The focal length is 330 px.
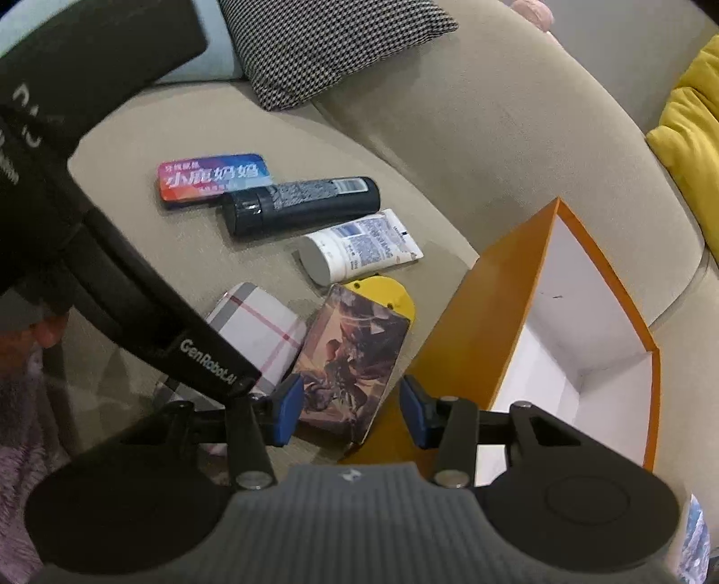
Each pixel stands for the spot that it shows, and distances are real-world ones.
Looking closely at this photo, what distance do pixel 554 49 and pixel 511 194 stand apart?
0.227 m

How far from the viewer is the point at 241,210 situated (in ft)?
0.754

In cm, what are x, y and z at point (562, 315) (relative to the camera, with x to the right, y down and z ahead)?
(22.5, 1.4, 32.3)

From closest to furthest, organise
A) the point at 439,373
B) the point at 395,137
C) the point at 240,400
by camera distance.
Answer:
the point at 240,400 < the point at 439,373 < the point at 395,137

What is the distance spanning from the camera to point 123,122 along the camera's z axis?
25.3 centimetres

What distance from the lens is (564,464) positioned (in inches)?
2.14

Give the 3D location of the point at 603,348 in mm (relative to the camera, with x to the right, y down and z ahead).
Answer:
(281, 52, 310)

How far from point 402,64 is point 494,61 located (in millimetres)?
119

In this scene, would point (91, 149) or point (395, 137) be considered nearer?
point (91, 149)

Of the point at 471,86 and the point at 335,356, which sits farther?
the point at 471,86

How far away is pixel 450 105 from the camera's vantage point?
1.176ft

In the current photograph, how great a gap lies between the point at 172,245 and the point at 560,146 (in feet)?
1.383

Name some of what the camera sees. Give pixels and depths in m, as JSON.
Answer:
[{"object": "colourful tin", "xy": [212, 177], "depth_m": 0.248}, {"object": "houndstooth cushion", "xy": [331, 40], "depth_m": 0.303}, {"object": "white tube", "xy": [359, 252], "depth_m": 0.264}, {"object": "yellow tape measure", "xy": [382, 292], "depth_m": 0.260}, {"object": "black bottle", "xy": [301, 205], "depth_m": 0.258}, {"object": "plaid case", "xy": [258, 334], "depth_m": 0.195}]

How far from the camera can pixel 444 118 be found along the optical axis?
1.208 ft

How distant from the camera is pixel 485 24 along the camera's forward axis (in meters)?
0.303

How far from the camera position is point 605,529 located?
0.035 meters

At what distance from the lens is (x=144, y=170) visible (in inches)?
9.48

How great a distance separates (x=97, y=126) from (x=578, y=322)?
1.806 feet
